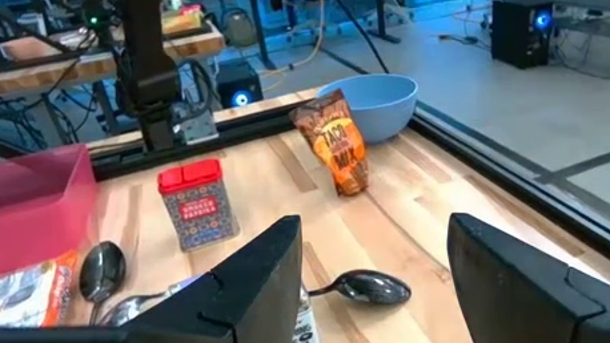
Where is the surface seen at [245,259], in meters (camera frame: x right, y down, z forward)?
(-0.011, 0.016, 0.081)

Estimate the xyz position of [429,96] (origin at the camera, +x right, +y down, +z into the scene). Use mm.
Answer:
(923, -557, 3124)

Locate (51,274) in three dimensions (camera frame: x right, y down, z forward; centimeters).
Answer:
(-23.8, 9.7, 43.1)

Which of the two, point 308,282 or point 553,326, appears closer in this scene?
point 553,326

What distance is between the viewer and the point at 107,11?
5.252 feet

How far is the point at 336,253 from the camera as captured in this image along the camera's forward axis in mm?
440

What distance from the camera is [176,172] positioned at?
476mm

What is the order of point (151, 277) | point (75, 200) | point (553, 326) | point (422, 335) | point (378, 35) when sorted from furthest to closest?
point (378, 35)
point (75, 200)
point (151, 277)
point (422, 335)
point (553, 326)

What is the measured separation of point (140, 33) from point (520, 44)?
333.8 centimetres

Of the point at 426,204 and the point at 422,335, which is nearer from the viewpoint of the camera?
the point at 422,335

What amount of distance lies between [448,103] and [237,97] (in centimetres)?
146.2

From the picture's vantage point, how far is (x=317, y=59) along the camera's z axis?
4.226 metres

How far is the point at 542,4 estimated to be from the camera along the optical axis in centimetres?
300.8

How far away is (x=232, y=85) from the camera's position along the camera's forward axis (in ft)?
8.131

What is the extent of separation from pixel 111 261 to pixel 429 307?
0.316m

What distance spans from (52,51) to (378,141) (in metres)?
1.497

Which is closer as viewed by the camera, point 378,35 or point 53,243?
point 53,243

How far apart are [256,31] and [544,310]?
4567 millimetres

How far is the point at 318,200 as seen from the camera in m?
0.533

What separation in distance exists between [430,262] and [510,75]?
10.850 feet

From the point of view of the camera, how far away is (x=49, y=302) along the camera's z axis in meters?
0.396

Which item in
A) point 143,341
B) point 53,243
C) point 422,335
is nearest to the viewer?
point 143,341

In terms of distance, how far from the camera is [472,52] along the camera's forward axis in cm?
391.5
